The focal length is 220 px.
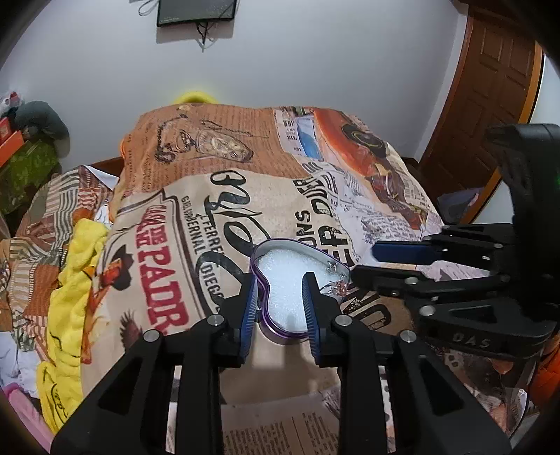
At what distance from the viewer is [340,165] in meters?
0.55

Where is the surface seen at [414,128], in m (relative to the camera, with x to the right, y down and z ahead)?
(1.303, -0.941, 1.635)

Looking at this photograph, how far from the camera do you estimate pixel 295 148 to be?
0.56m

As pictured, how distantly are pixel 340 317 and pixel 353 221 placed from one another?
25.2cm

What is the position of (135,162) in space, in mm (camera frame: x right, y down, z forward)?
(-298, -129, 357)

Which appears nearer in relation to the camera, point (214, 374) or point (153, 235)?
point (214, 374)

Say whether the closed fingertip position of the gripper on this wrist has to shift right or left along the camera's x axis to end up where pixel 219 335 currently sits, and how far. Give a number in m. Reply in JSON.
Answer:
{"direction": "left", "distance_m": 0.023}

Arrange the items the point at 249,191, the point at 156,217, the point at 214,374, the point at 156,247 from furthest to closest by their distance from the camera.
the point at 249,191, the point at 156,217, the point at 156,247, the point at 214,374

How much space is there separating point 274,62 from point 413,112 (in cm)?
133.8

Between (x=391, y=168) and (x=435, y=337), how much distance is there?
22.92 inches

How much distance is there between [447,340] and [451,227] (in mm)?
119

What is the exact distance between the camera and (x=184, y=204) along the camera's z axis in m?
0.31

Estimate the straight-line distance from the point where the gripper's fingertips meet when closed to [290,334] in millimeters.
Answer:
63

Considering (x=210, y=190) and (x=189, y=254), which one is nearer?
(x=189, y=254)

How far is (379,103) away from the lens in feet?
4.50

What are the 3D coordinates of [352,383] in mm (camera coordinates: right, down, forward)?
(21, 47, 48)

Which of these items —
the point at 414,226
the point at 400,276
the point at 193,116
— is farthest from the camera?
the point at 193,116

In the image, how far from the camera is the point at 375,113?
1.43m

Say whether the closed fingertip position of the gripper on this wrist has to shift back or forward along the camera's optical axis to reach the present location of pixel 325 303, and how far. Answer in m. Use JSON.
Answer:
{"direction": "back", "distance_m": 0.036}

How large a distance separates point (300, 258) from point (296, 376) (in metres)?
0.12

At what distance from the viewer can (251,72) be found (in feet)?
3.29

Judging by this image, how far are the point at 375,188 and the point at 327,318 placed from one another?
18.96 inches

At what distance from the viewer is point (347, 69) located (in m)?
1.11

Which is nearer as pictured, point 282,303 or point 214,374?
point 214,374

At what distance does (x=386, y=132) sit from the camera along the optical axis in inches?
63.00

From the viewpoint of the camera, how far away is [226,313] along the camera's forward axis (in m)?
0.09

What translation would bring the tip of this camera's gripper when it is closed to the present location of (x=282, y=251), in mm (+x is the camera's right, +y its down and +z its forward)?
(2, -7, 98)
